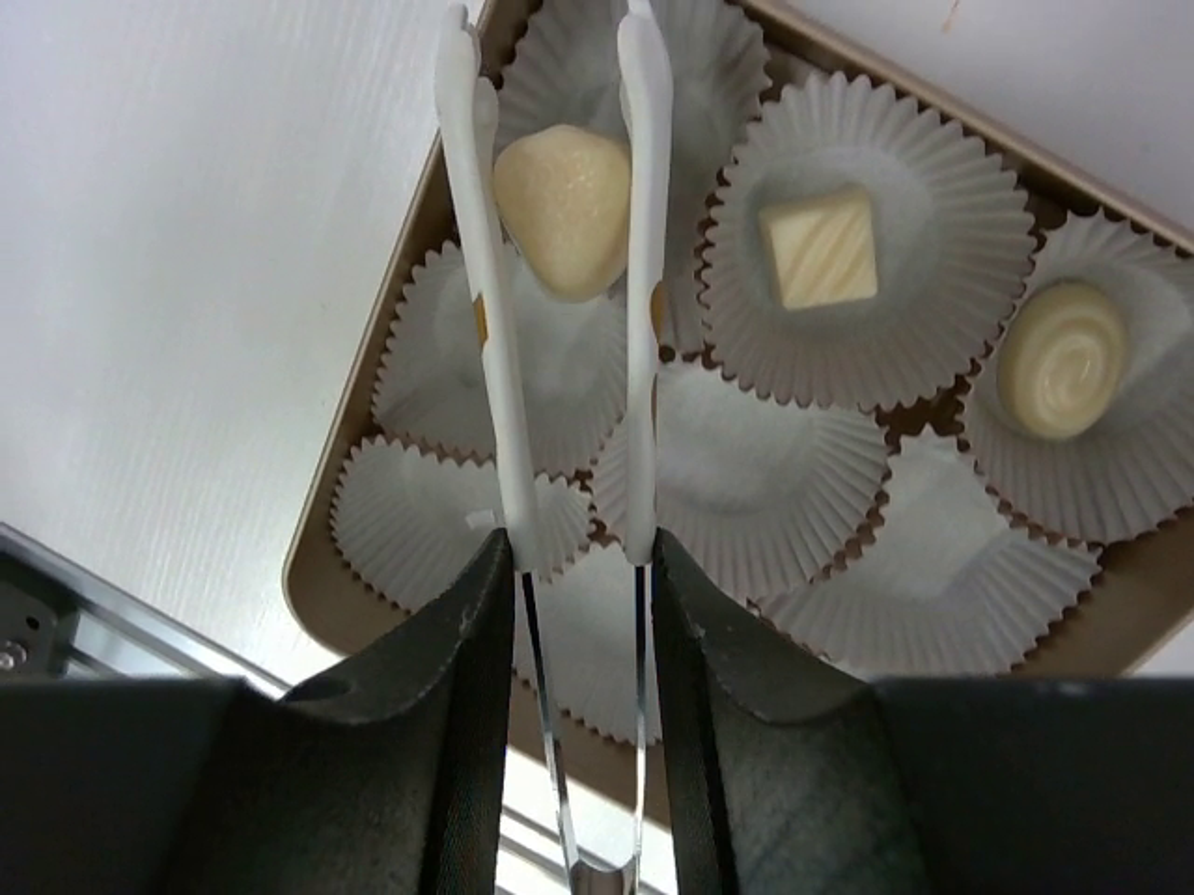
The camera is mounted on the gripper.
From the lens, the brown box is about sixteen centimetres away.
From the lens, the square cream-yellow chocolate is about seventeen centimetres away.
Measured across, the square cream-yellow chocolate comes to two centimetres.
The brown box seen at (1142, 601) and the square cream-yellow chocolate seen at (818, 241) sit about eleven centimetres from each other.
